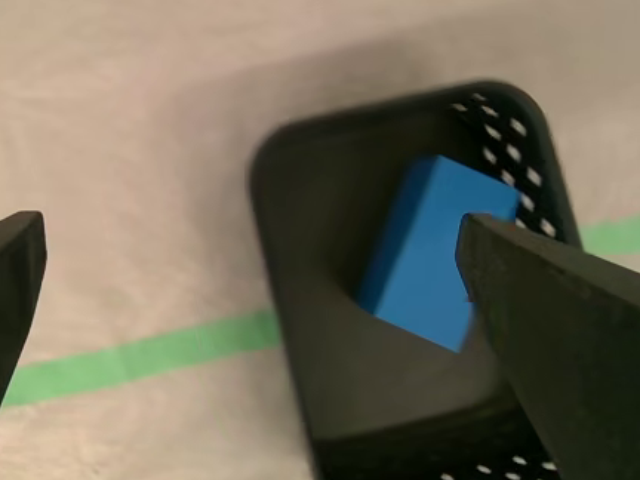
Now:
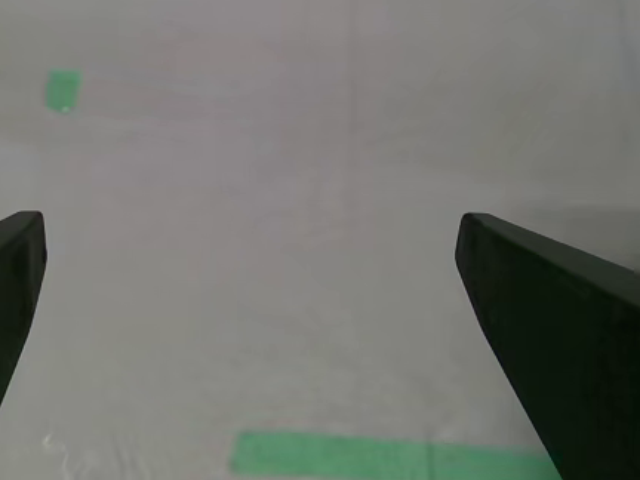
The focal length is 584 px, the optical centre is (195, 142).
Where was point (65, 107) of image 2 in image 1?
out of view
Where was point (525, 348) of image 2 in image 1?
on the gripper
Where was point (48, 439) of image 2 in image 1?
out of view
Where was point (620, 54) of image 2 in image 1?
out of view
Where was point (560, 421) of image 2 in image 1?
on the gripper
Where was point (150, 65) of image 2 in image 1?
out of view
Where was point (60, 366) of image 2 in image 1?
out of view
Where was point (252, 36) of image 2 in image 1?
out of view
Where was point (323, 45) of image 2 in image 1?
out of view
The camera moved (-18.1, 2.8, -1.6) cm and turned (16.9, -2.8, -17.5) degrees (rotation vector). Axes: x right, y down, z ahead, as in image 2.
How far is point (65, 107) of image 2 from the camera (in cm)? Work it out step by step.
In image 1: out of view, so can't triangulate
Estimated depth: about 34.6 cm
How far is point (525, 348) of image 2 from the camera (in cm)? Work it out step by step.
In image 1: it moves with the camera, so can't triangulate
Estimated depth: about 8.7 cm
